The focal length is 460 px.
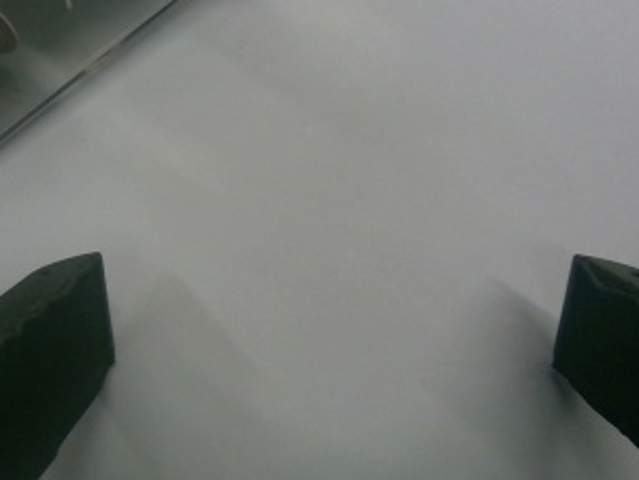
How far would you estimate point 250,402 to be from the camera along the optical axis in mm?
92

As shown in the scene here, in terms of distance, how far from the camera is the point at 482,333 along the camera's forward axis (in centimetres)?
10.2

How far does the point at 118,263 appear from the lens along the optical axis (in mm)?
103

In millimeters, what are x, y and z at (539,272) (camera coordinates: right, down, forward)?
(51, 7, 110)

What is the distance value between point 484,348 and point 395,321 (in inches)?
0.77

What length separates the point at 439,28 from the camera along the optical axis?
14.4 cm

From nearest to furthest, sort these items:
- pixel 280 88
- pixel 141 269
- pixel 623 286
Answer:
pixel 623 286 < pixel 141 269 < pixel 280 88

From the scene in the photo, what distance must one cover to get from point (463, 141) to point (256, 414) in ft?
0.282

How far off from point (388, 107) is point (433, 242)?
1.63 inches

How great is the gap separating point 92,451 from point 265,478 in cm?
3.4

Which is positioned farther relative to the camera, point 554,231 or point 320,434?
point 554,231

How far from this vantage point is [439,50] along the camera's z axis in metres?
0.140

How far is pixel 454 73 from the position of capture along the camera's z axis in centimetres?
13.6

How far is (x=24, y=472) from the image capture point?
0.196 ft

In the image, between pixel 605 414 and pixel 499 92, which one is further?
pixel 499 92

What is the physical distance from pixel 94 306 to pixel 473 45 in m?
0.127

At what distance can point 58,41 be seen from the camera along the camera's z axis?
0.131 meters

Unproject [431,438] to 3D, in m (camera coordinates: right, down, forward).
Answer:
(0.022, 0.039, 0.092)

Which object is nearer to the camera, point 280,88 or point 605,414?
point 605,414

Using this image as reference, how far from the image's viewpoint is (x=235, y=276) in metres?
0.104

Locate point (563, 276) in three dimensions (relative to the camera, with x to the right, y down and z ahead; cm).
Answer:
(5.6, 0.8, 11.0)

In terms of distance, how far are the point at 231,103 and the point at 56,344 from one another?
81 mm

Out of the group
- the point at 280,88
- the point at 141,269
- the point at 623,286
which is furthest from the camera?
the point at 280,88
